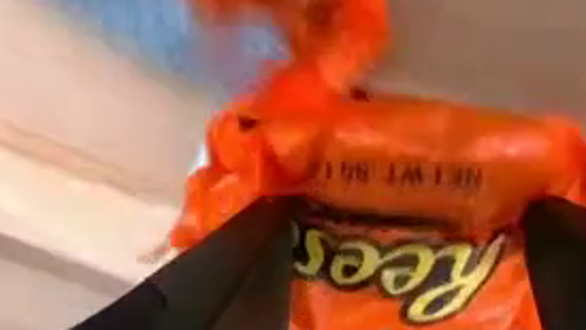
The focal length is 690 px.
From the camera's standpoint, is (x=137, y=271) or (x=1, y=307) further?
(x=1, y=307)

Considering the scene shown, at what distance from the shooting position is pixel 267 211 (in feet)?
0.317

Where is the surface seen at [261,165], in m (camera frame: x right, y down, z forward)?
(-0.004, 0.000, 0.102)

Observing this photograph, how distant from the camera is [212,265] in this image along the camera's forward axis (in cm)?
8.0

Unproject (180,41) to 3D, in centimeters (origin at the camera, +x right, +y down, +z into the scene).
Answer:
(-1.8, -2.0, 11.4)

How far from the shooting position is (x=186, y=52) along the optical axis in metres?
0.115

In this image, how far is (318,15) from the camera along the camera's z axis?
0.100m

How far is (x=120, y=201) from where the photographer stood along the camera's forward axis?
0.504 feet

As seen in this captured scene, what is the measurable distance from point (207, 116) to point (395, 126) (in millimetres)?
39

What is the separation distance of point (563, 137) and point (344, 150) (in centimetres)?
3.2

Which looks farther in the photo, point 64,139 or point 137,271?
point 137,271

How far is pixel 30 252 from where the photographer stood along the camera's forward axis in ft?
0.603

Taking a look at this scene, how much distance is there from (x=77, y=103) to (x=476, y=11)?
0.079 meters

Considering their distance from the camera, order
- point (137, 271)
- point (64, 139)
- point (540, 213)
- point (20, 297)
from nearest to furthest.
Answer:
point (540, 213)
point (64, 139)
point (137, 271)
point (20, 297)

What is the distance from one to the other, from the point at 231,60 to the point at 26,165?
0.216ft

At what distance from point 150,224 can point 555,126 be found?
9.2 centimetres

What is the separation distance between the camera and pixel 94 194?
0.508ft

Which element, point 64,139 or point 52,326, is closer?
point 64,139

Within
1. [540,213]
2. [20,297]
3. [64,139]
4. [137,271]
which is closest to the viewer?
[540,213]

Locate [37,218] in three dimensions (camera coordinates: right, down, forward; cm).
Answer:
(-6.0, 1.2, 17.0)

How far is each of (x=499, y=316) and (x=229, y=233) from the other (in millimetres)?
51

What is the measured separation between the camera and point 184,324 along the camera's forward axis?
0.067 metres

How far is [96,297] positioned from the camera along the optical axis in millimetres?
189
